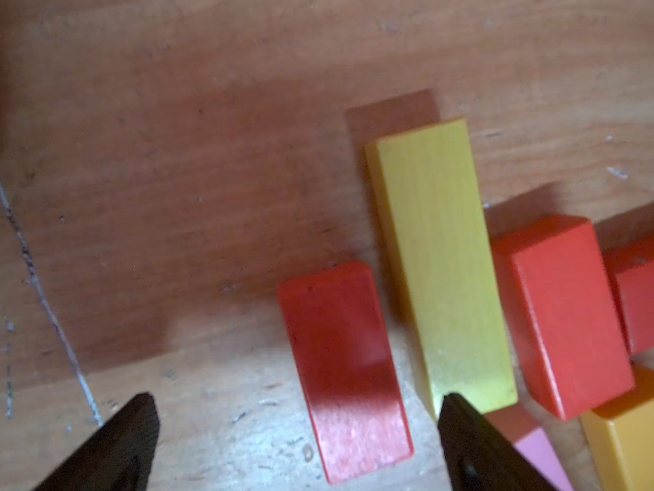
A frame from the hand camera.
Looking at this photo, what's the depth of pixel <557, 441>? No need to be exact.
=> About 14 centimeters.
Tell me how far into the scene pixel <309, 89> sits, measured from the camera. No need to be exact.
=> About 10 centimeters.
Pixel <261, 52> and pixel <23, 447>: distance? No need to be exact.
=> About 14 centimeters.
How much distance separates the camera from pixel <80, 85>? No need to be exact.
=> About 9 centimeters.
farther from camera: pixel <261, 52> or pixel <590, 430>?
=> Pixel <590, 430>.
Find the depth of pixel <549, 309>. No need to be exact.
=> About 11 centimeters.
